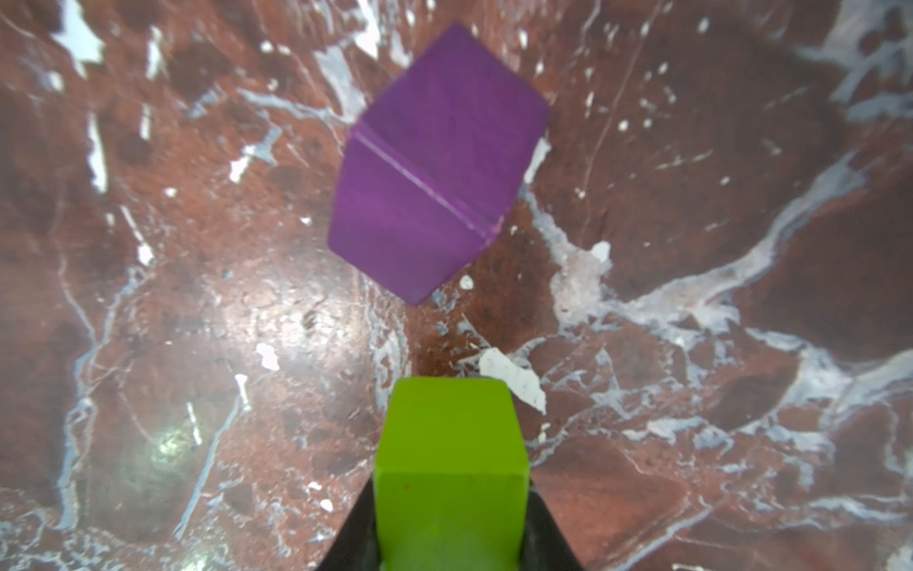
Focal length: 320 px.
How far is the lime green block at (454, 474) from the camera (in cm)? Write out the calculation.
True size ≈ 3.1 cm
Edges: (373, 474), (529, 474)
Apparent size = 529 − 373 = 156 px
Distance from the camera = focal length × true size ÷ apparent size = 320 × 3.1 ÷ 156 = 6.4 cm
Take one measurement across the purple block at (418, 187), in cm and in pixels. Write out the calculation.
True size ≈ 5.7 cm
Edges: (354, 265), (514, 74)
Apparent size = √((514 − 354)² + (265 − 74)²) = 249 px
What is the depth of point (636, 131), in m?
0.08
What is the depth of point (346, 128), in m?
0.08
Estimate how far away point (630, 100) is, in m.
0.08
